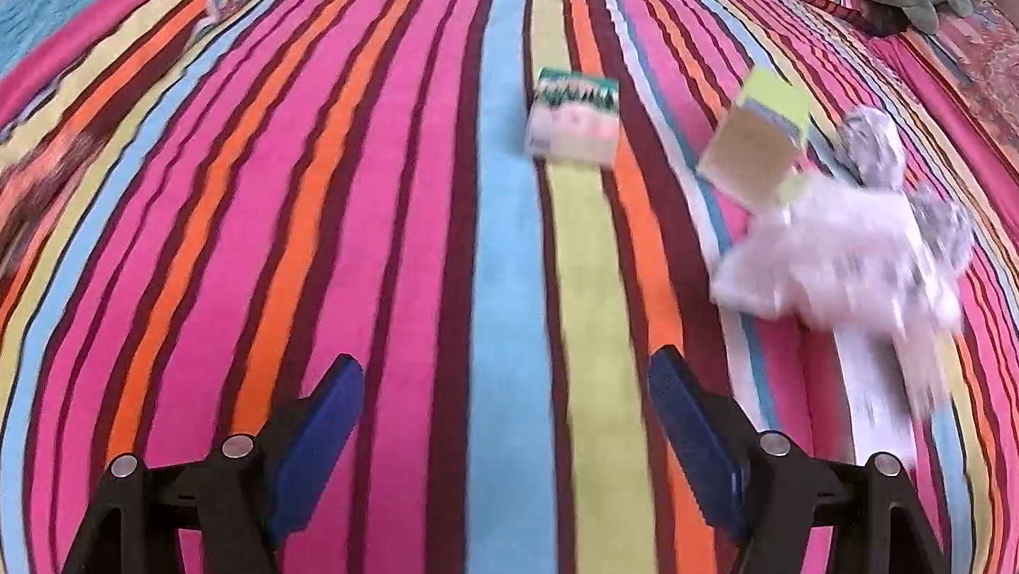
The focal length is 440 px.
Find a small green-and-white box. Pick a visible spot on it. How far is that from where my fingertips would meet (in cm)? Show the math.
Where the fingertips would meet: at (502, 368), depth ≈ 13.1 cm
Small green-and-white box: at (573, 116), depth ≈ 24.1 cm
Forward = object depth − fingertip depth = 24.1 − 13.1 = 11.0 cm
Right of the fingertips ≈ 4.0 cm
Down from the fingertips ≈ -11.3 cm
Total distance = √(forward² + right² + down²) = √(11.0² + 4.0² + (-11.3)²) = 16.3 cm
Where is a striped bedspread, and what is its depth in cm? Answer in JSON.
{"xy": [363, 214], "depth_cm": 21.5}
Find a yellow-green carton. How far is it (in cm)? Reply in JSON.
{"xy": [761, 136], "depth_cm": 21.2}
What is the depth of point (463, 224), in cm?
21.7
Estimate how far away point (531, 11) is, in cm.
37.8
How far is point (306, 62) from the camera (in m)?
0.304
